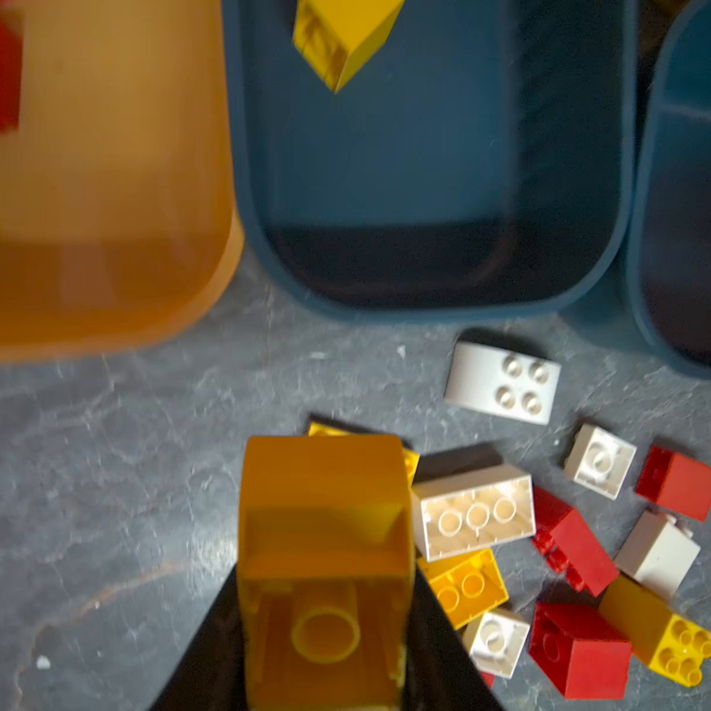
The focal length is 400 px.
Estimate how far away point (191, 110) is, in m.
0.20
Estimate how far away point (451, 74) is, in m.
0.22
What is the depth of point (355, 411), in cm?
22.5
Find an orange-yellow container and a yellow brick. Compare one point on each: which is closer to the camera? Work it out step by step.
Orange-yellow container: at (53, 240), depth: about 19.3 cm
Yellow brick: at (673, 645), depth: about 22.2 cm
Depths: 19.3 < 22.2
Answer: orange-yellow container
